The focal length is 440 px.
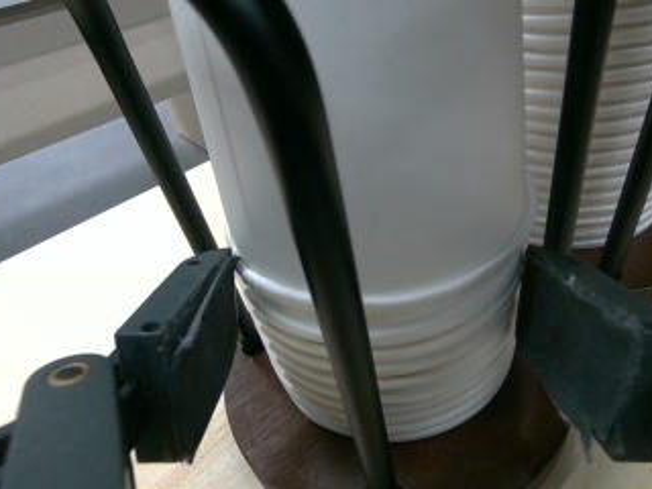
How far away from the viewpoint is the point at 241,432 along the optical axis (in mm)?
126

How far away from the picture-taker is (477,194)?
6.8 centimetres

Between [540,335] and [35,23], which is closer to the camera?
[540,335]

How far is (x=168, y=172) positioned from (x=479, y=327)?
7.7cm

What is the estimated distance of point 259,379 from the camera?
136 millimetres

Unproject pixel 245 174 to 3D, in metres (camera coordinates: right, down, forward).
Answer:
(-0.013, -0.011, 0.070)

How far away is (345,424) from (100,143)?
224.2cm

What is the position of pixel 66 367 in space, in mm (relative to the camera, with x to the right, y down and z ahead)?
(-36, 17, 62)

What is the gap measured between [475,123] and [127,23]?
1.464m

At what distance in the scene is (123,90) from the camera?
0.091 metres

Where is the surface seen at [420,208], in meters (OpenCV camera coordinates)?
(0.014, -0.005, 0.064)

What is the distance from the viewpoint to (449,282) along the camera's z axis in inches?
2.86

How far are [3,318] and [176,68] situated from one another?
137.0 centimetres

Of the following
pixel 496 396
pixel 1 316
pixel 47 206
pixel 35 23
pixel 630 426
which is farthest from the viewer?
pixel 47 206

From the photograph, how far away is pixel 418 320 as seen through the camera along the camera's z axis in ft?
0.243

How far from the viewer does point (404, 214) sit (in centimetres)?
6.4

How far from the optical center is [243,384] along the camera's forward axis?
0.137 metres

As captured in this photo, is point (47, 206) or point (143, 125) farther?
point (47, 206)

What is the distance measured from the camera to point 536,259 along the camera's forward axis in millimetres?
86

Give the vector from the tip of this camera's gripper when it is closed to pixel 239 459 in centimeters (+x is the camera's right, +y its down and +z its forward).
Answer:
(-4.0, 5.7, 1.9)

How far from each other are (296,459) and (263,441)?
11mm

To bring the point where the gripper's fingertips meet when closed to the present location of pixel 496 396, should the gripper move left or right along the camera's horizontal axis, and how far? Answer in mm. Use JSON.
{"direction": "right", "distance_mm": 33}

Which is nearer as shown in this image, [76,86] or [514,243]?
[514,243]

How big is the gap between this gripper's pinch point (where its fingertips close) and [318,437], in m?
0.048

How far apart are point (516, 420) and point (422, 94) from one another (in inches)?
3.73

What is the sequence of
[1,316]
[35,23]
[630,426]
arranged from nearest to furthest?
[630,426] → [1,316] → [35,23]

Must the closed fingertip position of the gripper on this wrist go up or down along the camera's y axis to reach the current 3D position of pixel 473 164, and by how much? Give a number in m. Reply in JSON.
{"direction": "up", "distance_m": 0.019}
